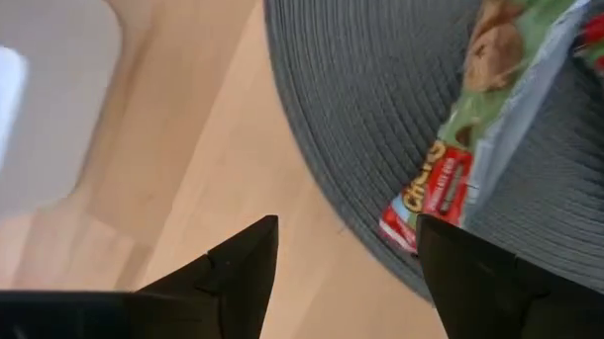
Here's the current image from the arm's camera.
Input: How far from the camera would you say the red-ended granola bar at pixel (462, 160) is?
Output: Approximately 13 centimeters
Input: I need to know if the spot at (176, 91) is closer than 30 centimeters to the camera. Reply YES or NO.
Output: YES
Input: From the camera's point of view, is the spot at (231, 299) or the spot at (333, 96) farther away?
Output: The spot at (333, 96)
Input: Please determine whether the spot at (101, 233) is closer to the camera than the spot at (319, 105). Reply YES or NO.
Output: NO
